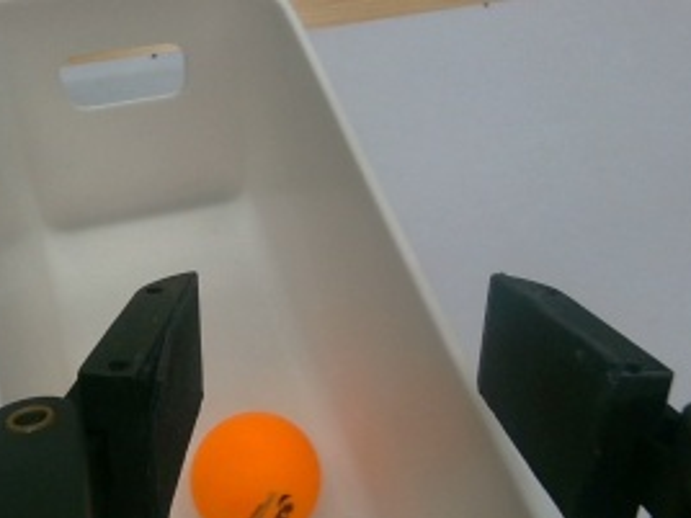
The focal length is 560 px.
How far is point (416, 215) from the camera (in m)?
0.264
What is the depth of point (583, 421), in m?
0.076
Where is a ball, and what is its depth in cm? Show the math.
Pixel: (256, 478)
Opposite edges: (192, 480), (321, 480)
Size in the image = 321 − 192 = 129 px
Real size ≈ 4.2 cm
Depth = focal length × real size ÷ size in the image = 560 × 4.2 ÷ 129 = 18.2 cm
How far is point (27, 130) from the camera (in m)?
0.196
